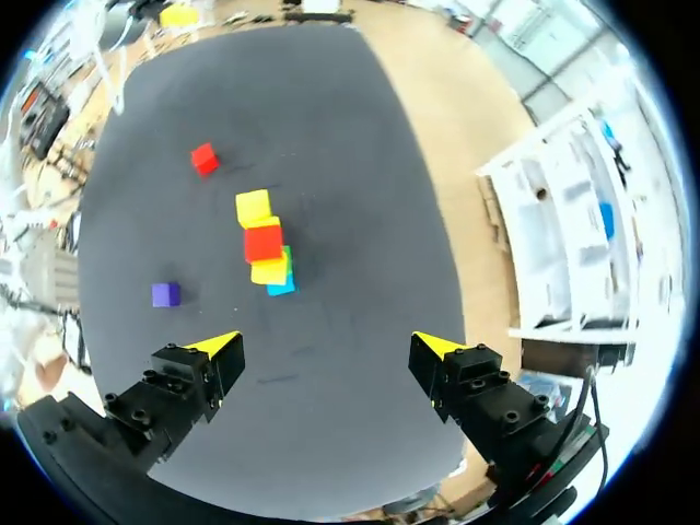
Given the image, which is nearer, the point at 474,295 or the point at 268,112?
the point at 268,112

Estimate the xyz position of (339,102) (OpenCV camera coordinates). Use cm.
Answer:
(0.8, -27.7, 35.4)

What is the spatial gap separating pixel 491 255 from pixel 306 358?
132.3 cm

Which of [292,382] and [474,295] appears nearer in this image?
[292,382]

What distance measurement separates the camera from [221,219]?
0.292 meters

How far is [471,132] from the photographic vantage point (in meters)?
1.321

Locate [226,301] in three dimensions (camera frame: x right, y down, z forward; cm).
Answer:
(-14.2, 6.1, 27.6)

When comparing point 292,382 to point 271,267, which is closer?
point 271,267

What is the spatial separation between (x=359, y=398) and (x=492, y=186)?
58.95 inches

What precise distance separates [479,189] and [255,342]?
1500 millimetres

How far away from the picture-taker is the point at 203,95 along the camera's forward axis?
1.039 feet

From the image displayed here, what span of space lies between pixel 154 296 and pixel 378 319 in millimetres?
306

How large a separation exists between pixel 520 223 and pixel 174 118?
1614mm

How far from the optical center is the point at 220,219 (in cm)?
29.2

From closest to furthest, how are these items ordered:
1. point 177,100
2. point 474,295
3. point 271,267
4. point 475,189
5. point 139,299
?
point 271,267
point 139,299
point 177,100
point 474,295
point 475,189

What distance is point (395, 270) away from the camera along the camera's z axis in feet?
1.044

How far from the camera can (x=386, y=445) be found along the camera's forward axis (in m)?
0.269

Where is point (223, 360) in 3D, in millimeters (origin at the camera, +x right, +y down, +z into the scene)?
(-48, 45, 83)

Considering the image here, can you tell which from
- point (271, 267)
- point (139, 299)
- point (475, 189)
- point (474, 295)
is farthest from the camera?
point (475, 189)

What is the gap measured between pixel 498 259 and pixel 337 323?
4.359 feet

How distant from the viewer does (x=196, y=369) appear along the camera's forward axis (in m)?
0.060

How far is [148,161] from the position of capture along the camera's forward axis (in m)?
0.284

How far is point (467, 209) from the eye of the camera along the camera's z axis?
118.5cm
